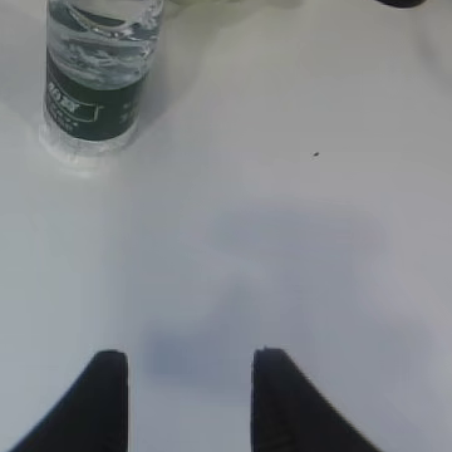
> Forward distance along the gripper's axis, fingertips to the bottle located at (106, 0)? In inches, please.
approx. 7.9 inches
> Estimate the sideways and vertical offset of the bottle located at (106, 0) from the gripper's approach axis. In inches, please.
1.5 inches to the left / 2.7 inches up
